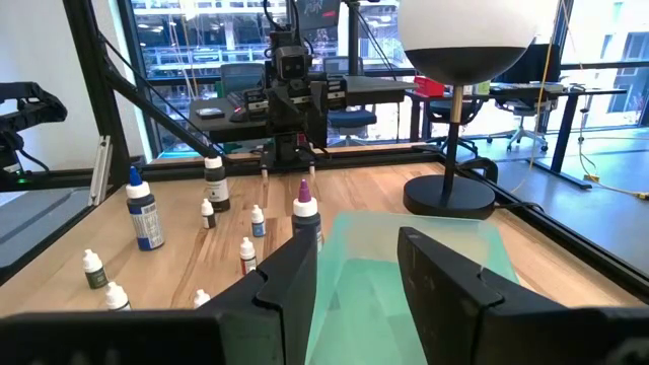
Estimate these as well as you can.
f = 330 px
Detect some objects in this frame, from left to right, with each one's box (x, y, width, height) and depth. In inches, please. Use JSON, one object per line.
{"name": "black bottle white cap", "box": [83, 249, 19, 24], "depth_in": 15.1}
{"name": "black bottle white cap", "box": [105, 282, 24, 28], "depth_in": 12.8}
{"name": "bottle with blue cap", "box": [126, 166, 38, 85], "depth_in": 17.4}
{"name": "black bottle white cap", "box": [205, 156, 18, 13], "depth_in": 21.6}
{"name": "bottle with purple cap", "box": [292, 179, 31, 73], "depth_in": 14.5}
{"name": "translucent green plastic sheet", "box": [306, 212, 211, 153], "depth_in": 13.7}
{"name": "black and white lamp", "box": [399, 0, 143, 219], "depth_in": 16.9}
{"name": "office chair", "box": [426, 99, 58, 58], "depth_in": 129.0}
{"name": "office chair", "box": [487, 44, 74, 108], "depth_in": 113.7}
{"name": "black computer monitor", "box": [494, 44, 67, 39], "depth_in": 113.7}

